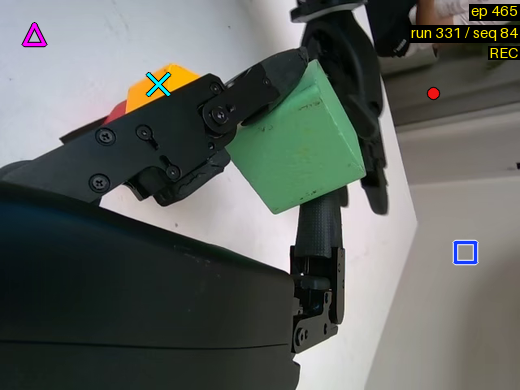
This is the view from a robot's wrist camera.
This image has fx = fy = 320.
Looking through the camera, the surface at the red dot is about 1718 millimetres away.
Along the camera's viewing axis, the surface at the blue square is 823 millimetres out.
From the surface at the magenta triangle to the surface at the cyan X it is 106 millimetres.
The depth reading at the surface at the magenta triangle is 217 millimetres.
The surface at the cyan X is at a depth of 193 millimetres.
